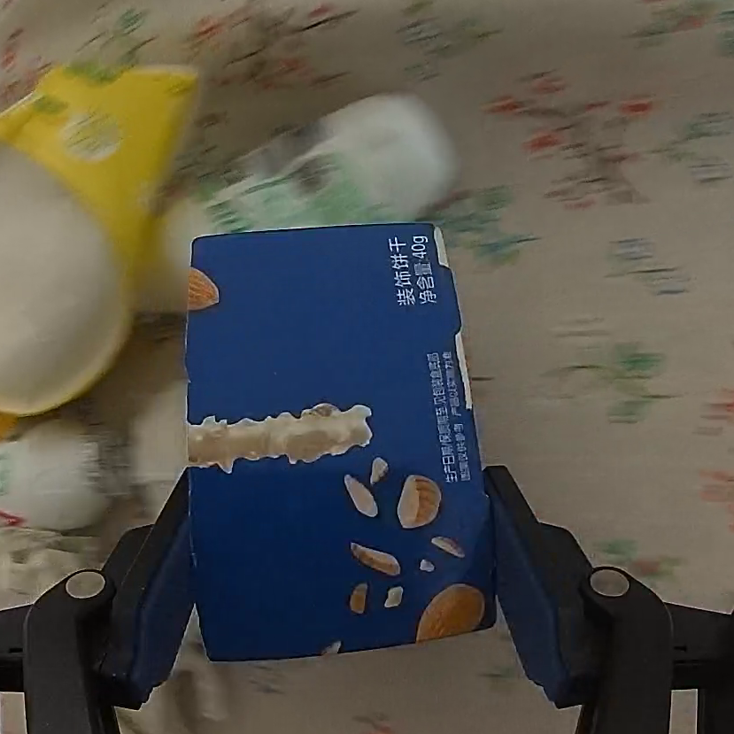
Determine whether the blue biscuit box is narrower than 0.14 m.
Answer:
Yep
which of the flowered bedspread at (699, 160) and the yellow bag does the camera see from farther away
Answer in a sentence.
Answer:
The flowered bedspread is more distant.
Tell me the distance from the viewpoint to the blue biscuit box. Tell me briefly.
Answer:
Roughly 0.105 m.
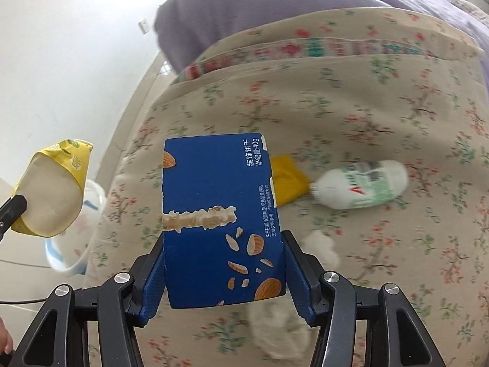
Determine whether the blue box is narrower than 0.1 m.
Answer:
Yep
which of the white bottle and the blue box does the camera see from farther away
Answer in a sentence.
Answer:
The white bottle is more distant.
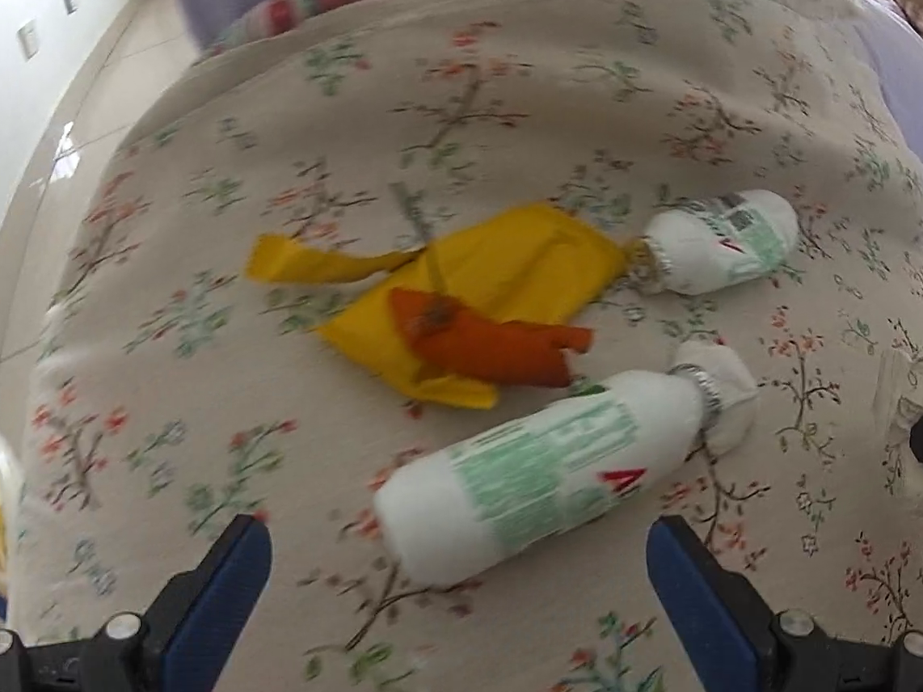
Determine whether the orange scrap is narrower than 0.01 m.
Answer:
Nope
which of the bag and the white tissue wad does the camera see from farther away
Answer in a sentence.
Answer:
The bag is more distant.
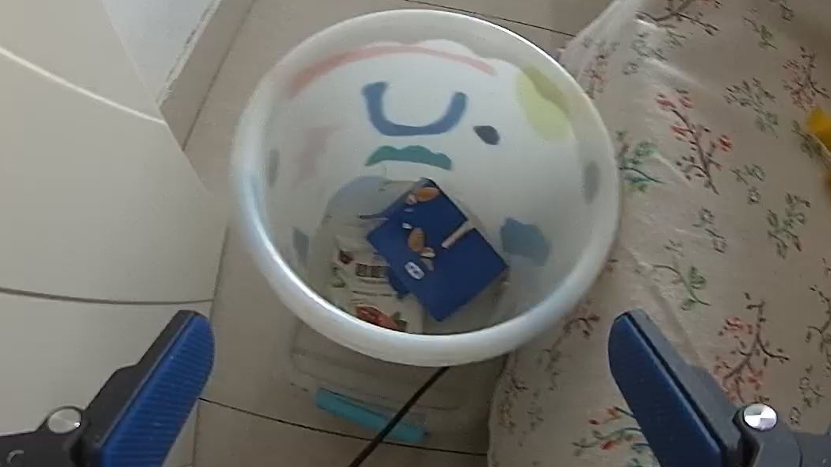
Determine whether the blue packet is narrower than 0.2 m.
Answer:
Yep
